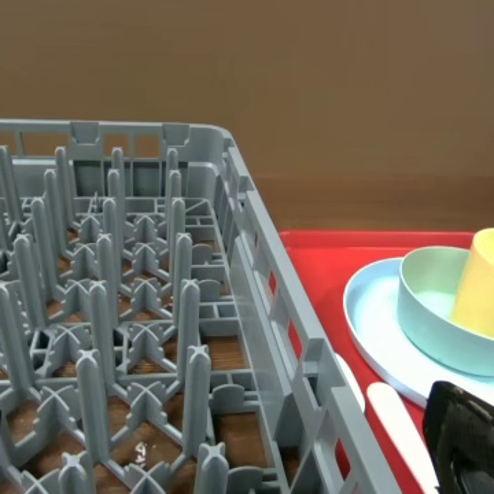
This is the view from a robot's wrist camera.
What's the approach-axis offset to the white utensil handle at (386,402) from the fingertips? (Unit: centimetres) 15.3 cm
Robot, how far are your fingertips from the pale green bowl at (483,356)? (Unit: centimetres) 28.5 cm
does the gripper need to shift left to line up with the white utensil handle at (386,402)
Return a boolean. false
